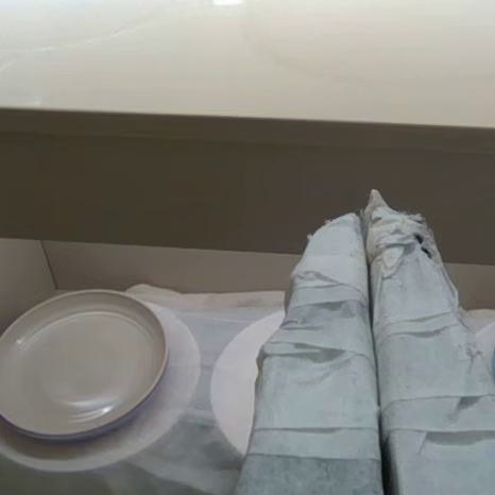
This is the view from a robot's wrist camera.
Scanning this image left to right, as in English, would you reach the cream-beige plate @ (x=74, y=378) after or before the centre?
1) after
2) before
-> 2
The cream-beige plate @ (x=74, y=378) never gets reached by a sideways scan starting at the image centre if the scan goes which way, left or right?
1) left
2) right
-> 2
